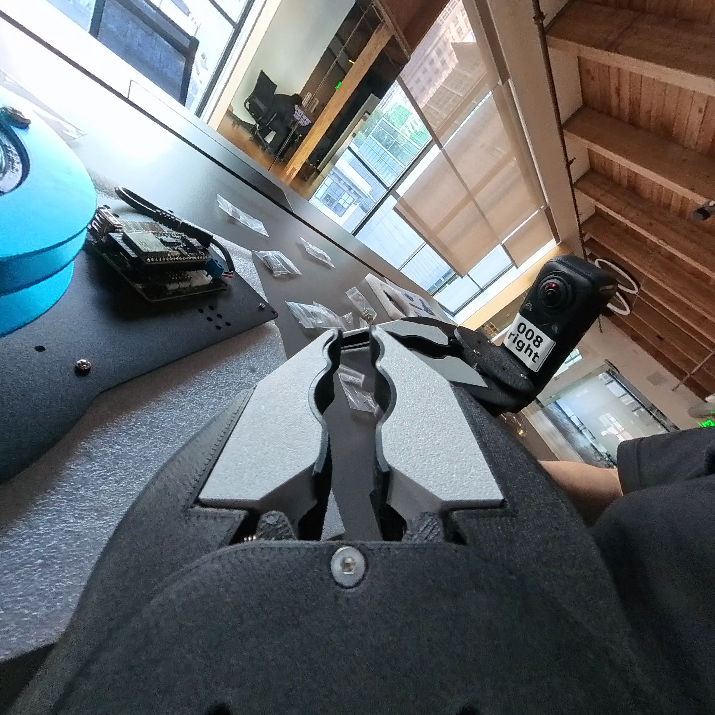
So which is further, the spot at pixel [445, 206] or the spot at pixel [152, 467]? spot at pixel [445, 206]
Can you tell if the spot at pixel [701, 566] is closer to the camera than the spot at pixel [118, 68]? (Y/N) Y
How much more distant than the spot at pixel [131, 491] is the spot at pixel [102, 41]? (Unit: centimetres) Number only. 137.4
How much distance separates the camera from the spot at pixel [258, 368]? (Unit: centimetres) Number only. 21.4
